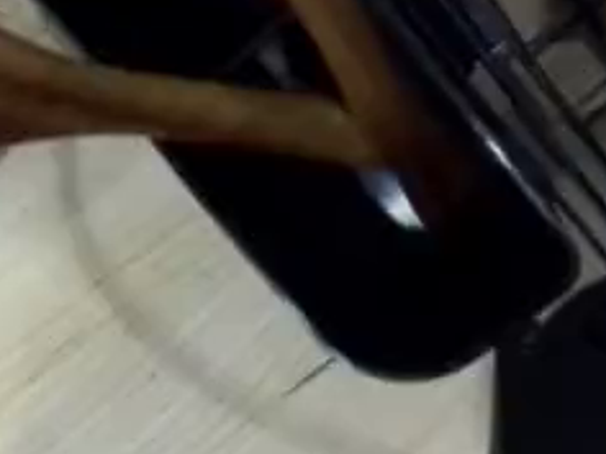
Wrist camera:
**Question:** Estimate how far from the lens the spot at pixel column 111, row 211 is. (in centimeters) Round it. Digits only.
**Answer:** 33

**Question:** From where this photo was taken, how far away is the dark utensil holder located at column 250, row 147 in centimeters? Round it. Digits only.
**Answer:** 20

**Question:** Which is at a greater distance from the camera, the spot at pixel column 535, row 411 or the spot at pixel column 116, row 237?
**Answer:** spot at pixel column 116, row 237

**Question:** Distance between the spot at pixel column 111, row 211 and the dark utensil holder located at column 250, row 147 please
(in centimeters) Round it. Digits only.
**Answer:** 14

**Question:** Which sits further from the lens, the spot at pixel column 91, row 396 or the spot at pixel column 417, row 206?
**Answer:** spot at pixel column 91, row 396

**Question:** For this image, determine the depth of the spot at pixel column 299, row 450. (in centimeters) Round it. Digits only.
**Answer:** 33

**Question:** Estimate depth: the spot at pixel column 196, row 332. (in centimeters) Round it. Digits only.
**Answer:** 33

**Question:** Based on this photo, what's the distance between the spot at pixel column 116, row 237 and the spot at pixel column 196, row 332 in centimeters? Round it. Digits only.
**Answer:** 4

